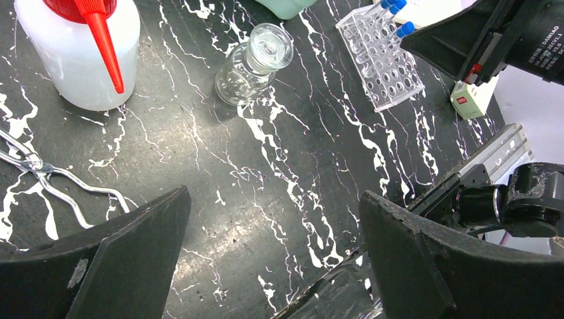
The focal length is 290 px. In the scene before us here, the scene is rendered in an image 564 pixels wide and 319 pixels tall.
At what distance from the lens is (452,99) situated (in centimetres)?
48.8

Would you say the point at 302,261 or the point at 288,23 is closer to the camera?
the point at 302,261

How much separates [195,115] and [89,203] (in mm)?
118

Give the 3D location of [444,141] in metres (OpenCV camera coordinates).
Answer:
(0.276, -0.035, 0.469)

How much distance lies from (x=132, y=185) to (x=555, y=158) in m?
0.765

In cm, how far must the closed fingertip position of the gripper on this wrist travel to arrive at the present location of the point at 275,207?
16.0

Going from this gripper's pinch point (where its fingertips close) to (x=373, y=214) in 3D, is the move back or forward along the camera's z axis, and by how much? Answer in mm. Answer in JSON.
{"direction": "back", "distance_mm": 21}

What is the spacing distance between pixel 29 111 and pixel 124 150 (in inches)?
2.82

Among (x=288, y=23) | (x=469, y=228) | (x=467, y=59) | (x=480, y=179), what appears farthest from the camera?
(x=480, y=179)

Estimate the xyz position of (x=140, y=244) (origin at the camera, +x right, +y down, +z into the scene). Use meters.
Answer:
(-0.047, 0.028, 0.098)

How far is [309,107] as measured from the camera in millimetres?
347

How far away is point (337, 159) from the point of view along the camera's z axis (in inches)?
14.04

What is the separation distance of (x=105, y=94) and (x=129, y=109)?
1.75 inches

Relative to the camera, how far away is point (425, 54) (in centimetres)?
30.4

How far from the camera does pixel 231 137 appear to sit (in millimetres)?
294

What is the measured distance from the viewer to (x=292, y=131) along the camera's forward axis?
33.0 cm

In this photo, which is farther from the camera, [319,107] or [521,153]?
[521,153]

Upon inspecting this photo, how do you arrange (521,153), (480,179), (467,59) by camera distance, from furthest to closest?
(521,153)
(480,179)
(467,59)

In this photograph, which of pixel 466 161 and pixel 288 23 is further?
pixel 466 161

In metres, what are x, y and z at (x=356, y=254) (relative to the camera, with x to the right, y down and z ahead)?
(0.098, 0.113, 0.350)

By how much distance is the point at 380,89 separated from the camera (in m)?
0.406

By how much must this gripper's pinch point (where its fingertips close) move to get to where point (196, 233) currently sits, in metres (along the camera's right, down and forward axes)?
(-0.072, 0.048, 0.115)

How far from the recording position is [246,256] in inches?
11.16

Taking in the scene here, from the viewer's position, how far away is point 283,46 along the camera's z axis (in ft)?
0.760

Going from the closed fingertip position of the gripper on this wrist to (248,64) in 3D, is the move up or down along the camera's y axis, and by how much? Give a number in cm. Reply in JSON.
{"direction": "up", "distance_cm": 9.8}

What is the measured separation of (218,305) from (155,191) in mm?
120

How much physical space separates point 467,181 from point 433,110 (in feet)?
0.428
